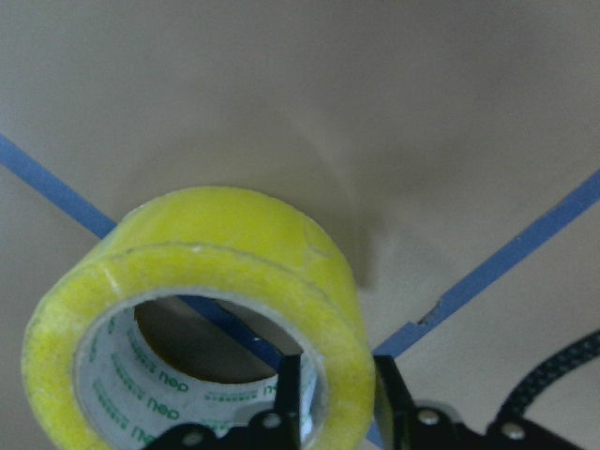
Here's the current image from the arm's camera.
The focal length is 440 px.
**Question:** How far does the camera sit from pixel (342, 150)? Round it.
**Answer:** 6 inches.

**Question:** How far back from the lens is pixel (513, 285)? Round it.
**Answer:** Close to 7 inches.

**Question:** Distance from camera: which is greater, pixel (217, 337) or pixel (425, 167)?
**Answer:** Pixel (217, 337) lies farther out.

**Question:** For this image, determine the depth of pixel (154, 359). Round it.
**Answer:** Around 7 inches.

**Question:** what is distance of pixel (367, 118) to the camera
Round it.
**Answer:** Depth: 6 inches.

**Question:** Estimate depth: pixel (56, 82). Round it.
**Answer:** The camera is 6 inches from pixel (56, 82).

